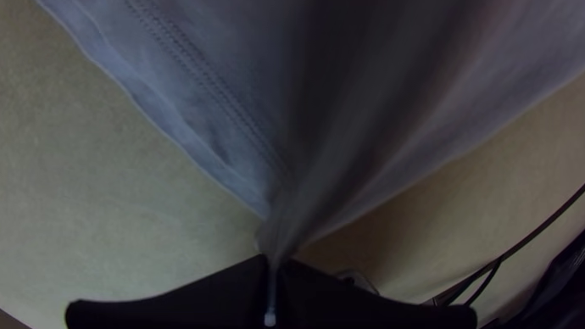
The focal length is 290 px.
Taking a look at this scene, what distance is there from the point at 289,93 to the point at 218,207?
5.7cm

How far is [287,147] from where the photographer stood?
0.10m

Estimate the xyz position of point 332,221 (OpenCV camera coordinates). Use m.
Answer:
(0.017, 0.024, 0.123)

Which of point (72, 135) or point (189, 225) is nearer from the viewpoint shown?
point (72, 135)

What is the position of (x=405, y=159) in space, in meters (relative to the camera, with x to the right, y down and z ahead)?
(0.046, -0.002, 0.113)

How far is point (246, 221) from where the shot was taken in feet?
0.41

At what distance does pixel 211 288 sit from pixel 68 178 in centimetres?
8.9

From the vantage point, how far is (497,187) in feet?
0.46

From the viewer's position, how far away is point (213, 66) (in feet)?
0.28

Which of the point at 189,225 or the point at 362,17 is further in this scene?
the point at 189,225

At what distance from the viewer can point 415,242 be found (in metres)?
0.15

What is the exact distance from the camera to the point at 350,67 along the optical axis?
0.09m

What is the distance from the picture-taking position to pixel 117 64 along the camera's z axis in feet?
0.26

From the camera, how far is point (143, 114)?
0.298 feet

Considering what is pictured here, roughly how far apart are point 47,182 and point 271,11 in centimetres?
11.7

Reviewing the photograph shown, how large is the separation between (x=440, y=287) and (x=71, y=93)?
0.26 meters

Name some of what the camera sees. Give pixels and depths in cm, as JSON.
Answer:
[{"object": "stitched hem", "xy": [188, 62], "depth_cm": 8.4}]
